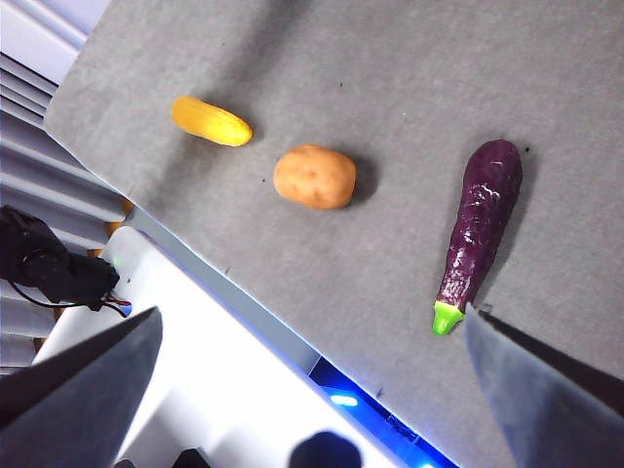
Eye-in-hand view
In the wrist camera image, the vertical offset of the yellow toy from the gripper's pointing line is 6 millimeters up.
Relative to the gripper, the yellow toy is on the left.
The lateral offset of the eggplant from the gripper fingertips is 128 millimeters right.
